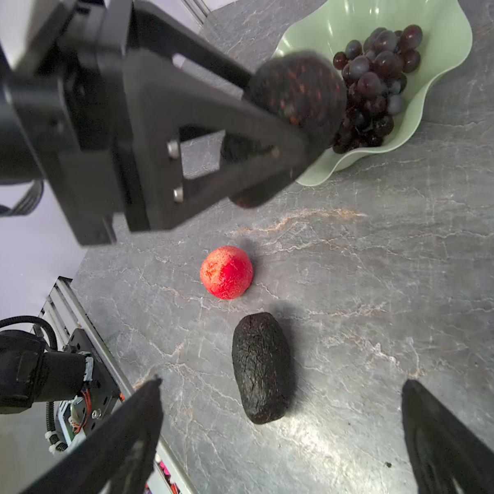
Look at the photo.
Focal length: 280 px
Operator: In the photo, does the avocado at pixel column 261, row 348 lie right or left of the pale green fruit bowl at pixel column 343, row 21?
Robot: Left
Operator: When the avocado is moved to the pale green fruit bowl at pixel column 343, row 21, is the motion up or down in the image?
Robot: Up
